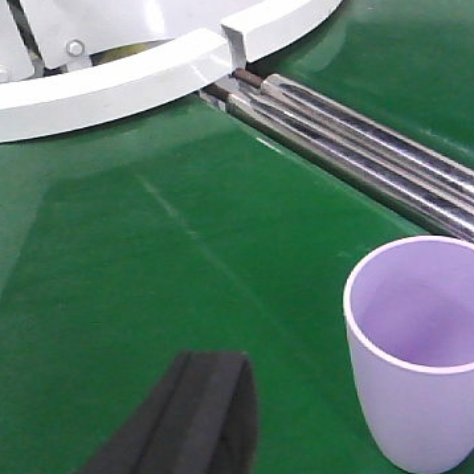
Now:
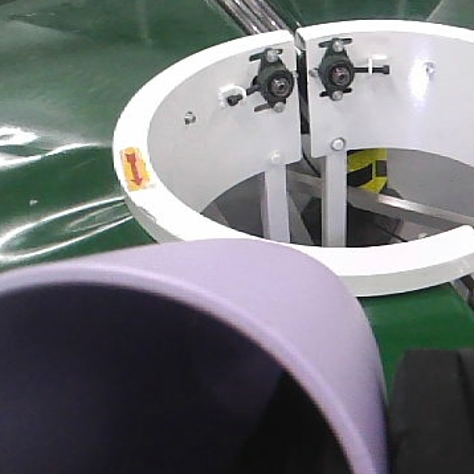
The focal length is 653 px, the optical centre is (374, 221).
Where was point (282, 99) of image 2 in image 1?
out of view
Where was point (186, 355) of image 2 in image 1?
out of view
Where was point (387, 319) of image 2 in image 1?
[130, 140]
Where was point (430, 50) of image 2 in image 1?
out of view
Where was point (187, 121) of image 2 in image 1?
out of view
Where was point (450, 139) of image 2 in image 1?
[200, 15]
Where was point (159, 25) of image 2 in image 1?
out of view
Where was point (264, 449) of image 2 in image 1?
on the gripper
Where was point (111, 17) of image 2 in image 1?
out of view
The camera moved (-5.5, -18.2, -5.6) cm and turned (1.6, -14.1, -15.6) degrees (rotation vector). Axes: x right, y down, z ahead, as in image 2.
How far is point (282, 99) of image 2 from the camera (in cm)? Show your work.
Same point in image 1: out of view, so can't triangulate
Estimated depth ≈ 103.7 cm
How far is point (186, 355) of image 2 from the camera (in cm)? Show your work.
Same point in image 1: out of view, so can't triangulate
Estimated depth ≈ 16.6 cm
